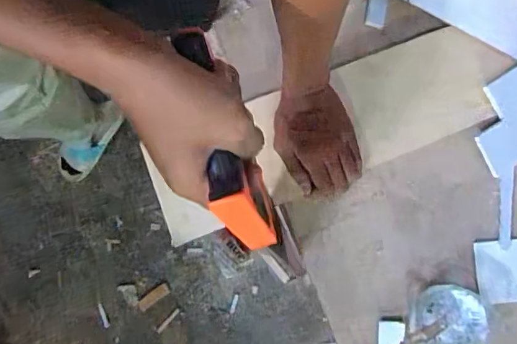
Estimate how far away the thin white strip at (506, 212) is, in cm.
54.9
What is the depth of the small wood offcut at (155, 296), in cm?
126.6
